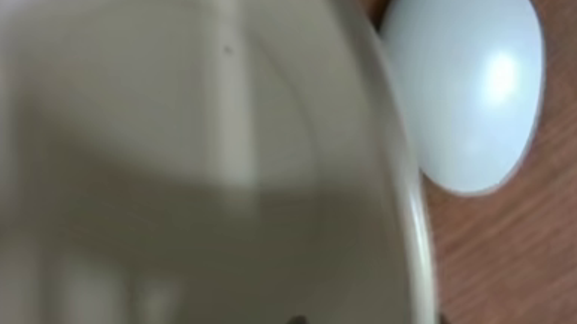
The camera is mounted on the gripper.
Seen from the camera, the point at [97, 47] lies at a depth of 12.9 cm.
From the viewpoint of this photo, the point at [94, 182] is 13.8 cm away.
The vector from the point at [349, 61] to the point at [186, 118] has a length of 4.4 cm.
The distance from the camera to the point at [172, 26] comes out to 12.0 cm.
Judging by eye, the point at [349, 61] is 10.7 cm from the camera.
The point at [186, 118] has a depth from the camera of 12.4 cm.
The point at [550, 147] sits 10.0 cm from the camera.
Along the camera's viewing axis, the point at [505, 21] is 9.3 cm out.
